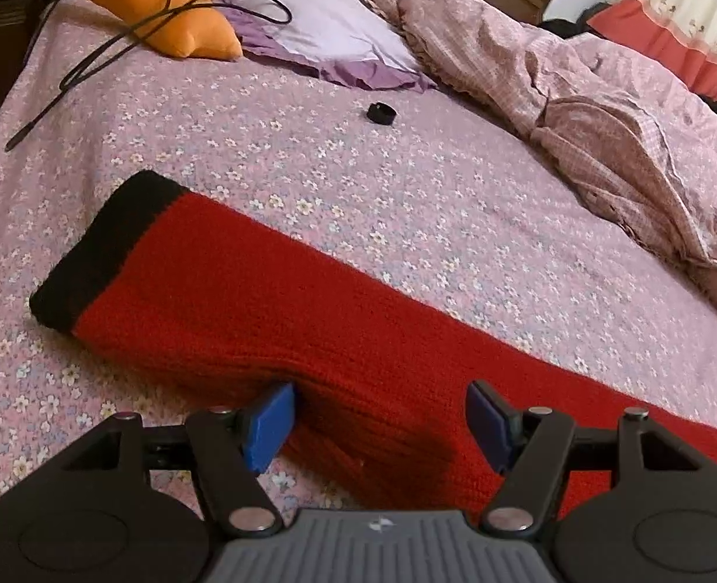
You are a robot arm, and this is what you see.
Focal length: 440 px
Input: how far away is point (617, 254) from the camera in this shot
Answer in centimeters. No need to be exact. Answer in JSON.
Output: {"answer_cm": 46}
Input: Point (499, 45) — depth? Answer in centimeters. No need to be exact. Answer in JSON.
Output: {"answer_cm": 59}
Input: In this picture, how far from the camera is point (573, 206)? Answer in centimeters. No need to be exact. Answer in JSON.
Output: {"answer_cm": 51}
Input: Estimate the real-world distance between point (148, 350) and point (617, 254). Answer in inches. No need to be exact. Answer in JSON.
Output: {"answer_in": 20}
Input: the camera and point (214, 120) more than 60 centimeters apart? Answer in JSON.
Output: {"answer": false}
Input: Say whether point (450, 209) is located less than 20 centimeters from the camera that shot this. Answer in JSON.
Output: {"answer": false}
